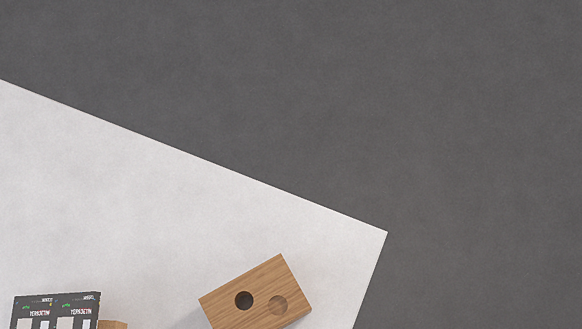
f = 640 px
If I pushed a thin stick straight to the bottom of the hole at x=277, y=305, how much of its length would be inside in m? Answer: 0.005
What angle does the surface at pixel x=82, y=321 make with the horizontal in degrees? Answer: 32
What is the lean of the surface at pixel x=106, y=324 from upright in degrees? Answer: 90
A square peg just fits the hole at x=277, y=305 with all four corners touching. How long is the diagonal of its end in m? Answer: 0.019
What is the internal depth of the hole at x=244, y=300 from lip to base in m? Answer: 0.032
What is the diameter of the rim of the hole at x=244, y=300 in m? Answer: 0.018
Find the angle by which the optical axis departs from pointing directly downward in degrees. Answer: 18
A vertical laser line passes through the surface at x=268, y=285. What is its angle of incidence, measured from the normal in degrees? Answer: 0
